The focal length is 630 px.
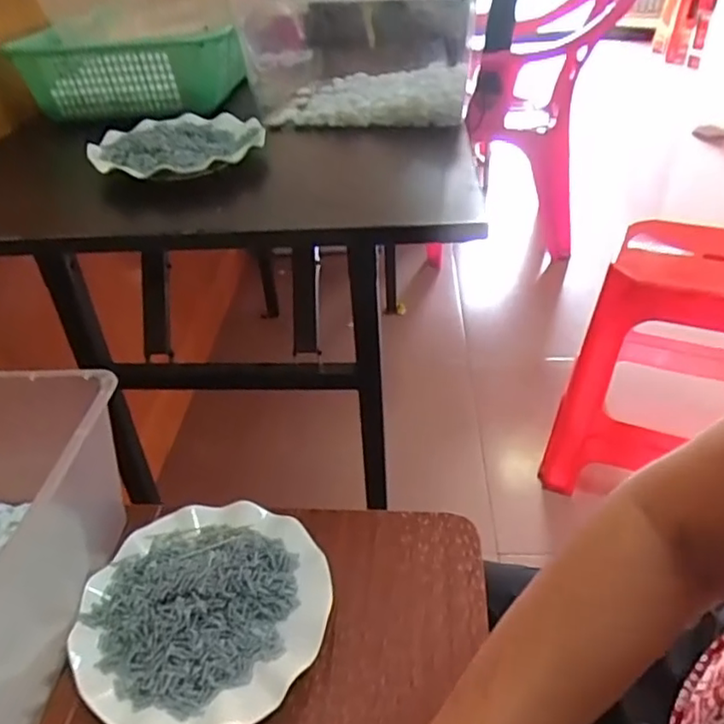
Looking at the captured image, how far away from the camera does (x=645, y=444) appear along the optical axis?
1.14m

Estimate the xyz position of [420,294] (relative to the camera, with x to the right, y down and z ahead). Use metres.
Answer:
(0.167, -0.193, 1.800)

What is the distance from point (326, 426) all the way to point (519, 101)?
4.339ft

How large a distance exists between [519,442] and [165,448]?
1.15m

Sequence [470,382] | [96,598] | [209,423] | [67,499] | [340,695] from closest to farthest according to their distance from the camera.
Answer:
[340,695] → [96,598] → [67,499] → [209,423] → [470,382]

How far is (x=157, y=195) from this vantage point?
663mm

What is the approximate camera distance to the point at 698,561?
291 millimetres

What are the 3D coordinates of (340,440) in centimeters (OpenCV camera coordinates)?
(-6.2, 22.5, 179.8)

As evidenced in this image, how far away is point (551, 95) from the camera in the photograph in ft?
7.20

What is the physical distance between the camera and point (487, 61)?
1.79 meters

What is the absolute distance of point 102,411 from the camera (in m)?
0.51

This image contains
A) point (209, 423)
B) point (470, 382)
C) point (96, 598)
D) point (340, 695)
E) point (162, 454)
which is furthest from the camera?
point (470, 382)

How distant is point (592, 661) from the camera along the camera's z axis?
0.30 meters

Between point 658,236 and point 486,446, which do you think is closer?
point 658,236

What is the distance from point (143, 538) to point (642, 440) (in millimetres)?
930

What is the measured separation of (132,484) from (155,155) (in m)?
0.44

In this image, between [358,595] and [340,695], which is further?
[358,595]

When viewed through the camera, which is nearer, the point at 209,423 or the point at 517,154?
the point at 209,423

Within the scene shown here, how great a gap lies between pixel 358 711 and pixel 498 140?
1798mm

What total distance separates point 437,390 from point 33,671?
61.74 inches

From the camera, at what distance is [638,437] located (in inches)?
45.22

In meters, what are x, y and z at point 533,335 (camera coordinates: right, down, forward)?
(0.524, -0.082, 1.932)

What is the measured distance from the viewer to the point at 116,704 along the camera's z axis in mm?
418
